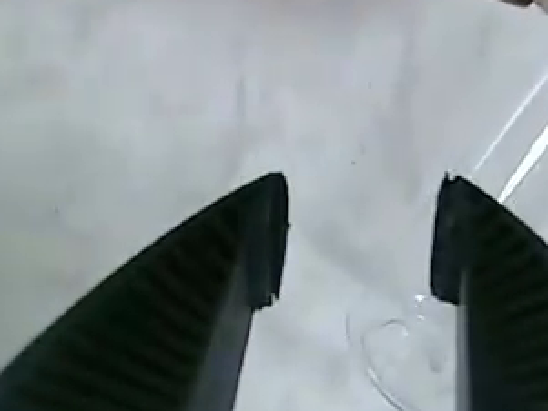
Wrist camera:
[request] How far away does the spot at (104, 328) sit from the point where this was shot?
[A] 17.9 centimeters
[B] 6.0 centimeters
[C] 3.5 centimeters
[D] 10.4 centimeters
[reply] [D]
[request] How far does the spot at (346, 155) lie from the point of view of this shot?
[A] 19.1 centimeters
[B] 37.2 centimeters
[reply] [A]
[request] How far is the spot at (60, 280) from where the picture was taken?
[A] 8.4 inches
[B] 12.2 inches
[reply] [A]
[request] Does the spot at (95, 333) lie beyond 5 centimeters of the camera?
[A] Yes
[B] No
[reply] [A]
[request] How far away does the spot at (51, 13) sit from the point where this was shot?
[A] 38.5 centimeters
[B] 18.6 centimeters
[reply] [B]
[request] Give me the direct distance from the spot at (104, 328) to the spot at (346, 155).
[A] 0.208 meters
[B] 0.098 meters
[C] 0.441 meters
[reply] [B]
